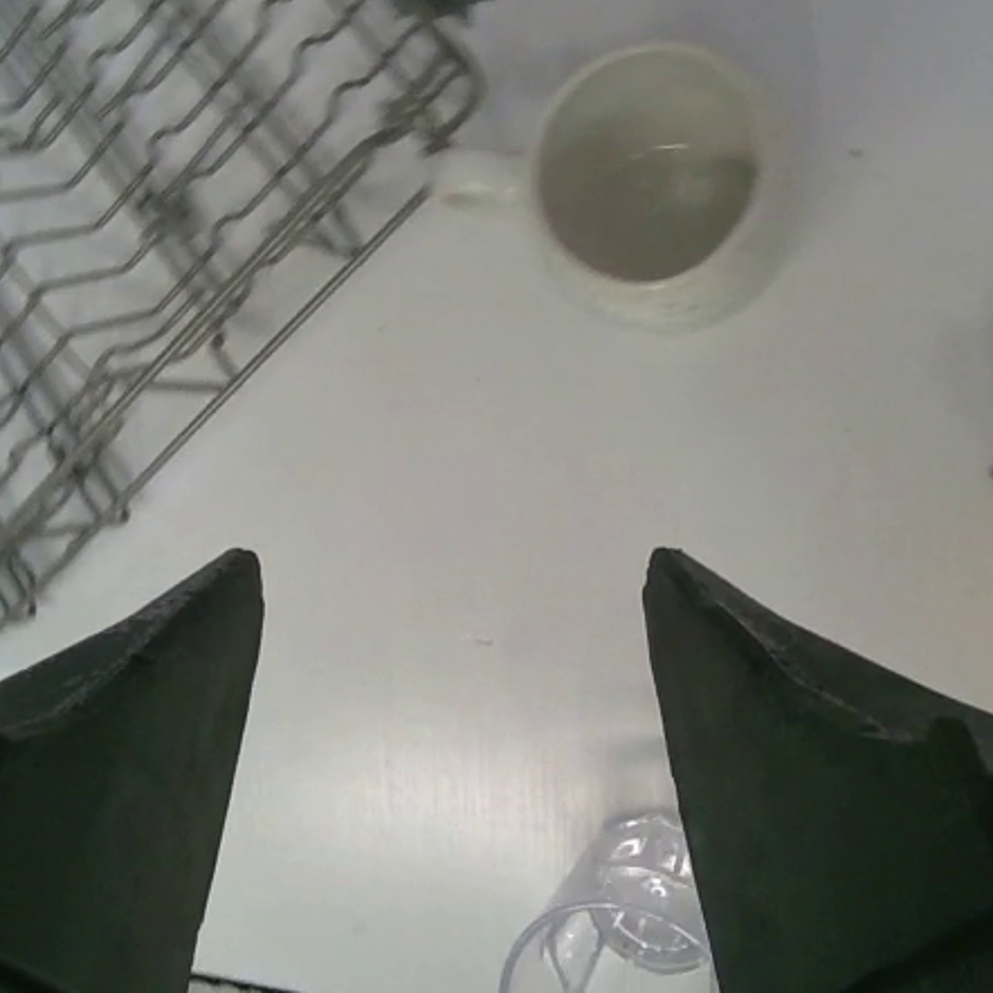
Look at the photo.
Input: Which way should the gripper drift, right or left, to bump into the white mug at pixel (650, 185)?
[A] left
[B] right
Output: B
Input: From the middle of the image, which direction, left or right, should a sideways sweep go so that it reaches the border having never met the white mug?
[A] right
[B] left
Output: B
